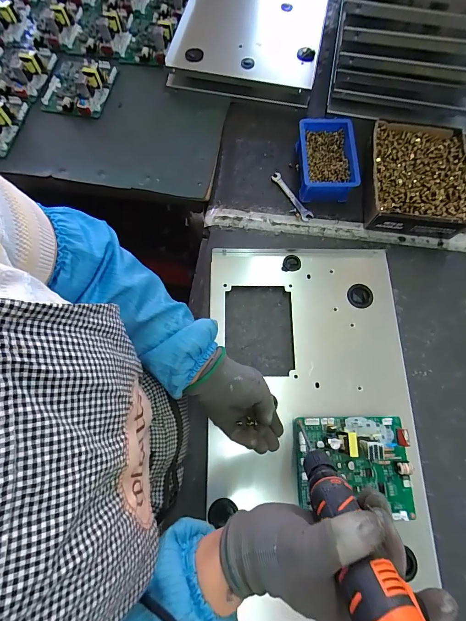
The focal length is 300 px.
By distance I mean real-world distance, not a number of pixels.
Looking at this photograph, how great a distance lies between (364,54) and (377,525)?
760 millimetres

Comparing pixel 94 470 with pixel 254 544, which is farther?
pixel 254 544

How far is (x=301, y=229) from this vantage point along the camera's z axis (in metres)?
0.57

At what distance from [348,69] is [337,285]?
17.39 inches

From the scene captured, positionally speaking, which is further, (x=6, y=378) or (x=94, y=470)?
(x=94, y=470)

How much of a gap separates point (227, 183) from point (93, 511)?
0.56 metres

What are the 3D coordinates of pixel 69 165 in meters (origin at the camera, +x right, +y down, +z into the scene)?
(-0.322, -0.284, 0.600)

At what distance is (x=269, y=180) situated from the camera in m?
0.60

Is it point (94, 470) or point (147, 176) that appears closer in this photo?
point (94, 470)

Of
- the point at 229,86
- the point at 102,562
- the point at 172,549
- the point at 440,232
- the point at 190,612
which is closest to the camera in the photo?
the point at 102,562

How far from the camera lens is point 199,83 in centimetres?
63.3

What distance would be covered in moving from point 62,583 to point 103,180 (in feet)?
2.00

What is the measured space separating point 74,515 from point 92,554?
0.101 ft

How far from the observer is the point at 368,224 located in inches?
22.20

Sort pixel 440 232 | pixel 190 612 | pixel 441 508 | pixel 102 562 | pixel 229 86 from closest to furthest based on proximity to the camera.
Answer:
pixel 102 562 < pixel 190 612 < pixel 441 508 < pixel 440 232 < pixel 229 86

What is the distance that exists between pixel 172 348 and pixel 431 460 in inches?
16.93

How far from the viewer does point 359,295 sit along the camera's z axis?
0.52 m

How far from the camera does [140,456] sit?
0.26 metres

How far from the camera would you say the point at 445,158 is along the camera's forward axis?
0.59m

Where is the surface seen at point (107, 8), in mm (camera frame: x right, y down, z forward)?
(-295, -711, 717)

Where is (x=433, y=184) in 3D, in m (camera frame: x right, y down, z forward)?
(0.380, -0.240, 0.578)

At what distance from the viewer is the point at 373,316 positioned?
50.7 cm

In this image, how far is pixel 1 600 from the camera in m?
0.14
